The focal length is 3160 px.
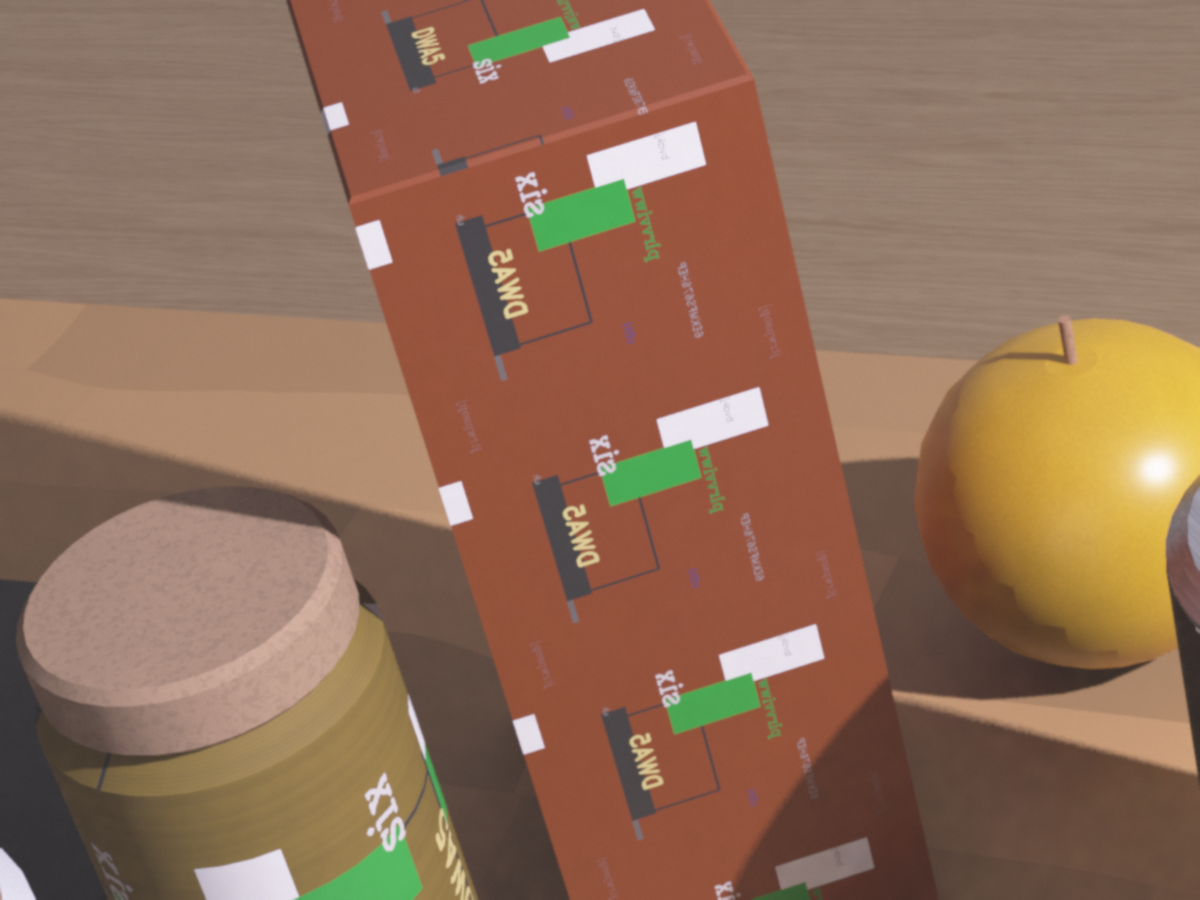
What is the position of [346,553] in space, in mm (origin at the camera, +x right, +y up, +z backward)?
(-59, -24, -740)

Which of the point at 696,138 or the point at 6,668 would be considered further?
the point at 6,668

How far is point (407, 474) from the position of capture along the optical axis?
0.760m

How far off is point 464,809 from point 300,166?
2168 millimetres

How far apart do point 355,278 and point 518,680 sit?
2078mm

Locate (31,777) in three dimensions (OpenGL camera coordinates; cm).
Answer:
(-12.3, -7.1, -68.3)

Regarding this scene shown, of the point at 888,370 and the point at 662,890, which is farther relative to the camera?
the point at 888,370

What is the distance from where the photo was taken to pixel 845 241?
2492 mm

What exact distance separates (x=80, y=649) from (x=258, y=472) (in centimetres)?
24.0

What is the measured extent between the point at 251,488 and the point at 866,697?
117mm

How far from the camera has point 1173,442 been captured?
0.609 metres

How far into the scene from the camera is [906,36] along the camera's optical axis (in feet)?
8.963

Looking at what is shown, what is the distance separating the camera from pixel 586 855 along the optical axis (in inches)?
22.75

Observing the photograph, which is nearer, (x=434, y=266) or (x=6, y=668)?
(x=434, y=266)

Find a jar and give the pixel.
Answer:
(233,710)

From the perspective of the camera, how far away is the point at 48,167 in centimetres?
289.3

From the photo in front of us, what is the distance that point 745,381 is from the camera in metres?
0.529

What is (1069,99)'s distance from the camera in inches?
101.90
